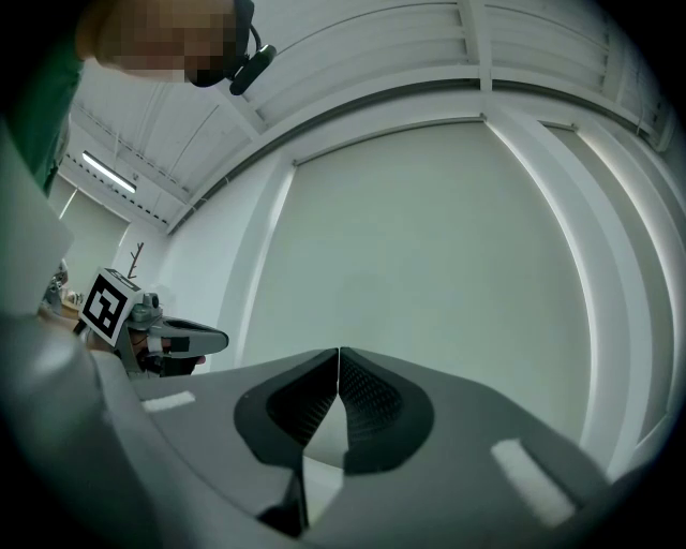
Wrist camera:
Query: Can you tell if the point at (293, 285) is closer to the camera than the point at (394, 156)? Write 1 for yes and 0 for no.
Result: 1
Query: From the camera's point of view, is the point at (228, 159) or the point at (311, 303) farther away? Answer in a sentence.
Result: The point at (228, 159) is further away.
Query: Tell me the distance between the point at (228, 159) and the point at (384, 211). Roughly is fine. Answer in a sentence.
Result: The distance is about 209 cm.
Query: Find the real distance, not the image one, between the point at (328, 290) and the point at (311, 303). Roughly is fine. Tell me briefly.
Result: About 10 cm, straight-line.
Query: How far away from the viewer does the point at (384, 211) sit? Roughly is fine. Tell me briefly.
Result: Maybe 76 cm.
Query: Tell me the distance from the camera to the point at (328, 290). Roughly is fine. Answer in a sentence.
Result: I'd say 70 cm.
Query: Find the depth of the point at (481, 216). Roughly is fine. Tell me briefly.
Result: Approximately 55 cm.
